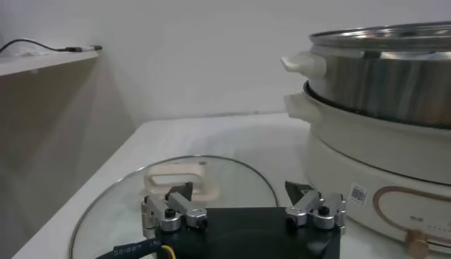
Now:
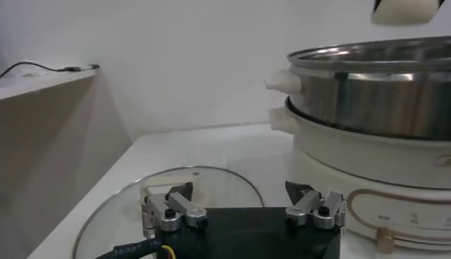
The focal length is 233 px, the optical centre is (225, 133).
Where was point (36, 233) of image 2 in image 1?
[38, 217]
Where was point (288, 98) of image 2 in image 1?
[307, 82]
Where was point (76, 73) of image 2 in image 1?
[77, 54]
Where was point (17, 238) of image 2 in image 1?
[19, 222]
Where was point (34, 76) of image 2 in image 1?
[33, 55]
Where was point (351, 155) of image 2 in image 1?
[382, 147]
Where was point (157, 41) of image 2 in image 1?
[163, 22]
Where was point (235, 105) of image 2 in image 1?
[243, 92]
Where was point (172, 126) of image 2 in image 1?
[177, 113]
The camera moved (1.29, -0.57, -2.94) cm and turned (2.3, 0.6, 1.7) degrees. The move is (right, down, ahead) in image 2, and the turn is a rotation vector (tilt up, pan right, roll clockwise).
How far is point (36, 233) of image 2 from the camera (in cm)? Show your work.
In image 1: (38, 217)
Lens distortion: small
With the camera's turn undone = (38, 217) rotated by (-2.3, -0.6, -1.7) degrees = (34, 234)
Disparity in x = 34 - 36 = -2 px, too small to triangulate
Depth ≈ 92.5 cm
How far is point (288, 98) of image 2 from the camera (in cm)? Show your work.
In image 1: (307, 82)
Lens distortion: small
With the camera's turn undone = (307, 82) rotated by (-2.3, -0.6, -1.7) degrees = (302, 90)
Disparity in x = 302 - 288 = 14 px
Pixels from centre = 302 - 225 = 77 px
Depth = (focal length × move right - pixels from centre × move ahead) / disparity = (233 × 1.29 - 77 × (-2.94)) / 14 = (300.57 - (-226.38)) / 14 = 526.95 / 14 = 37.6 cm
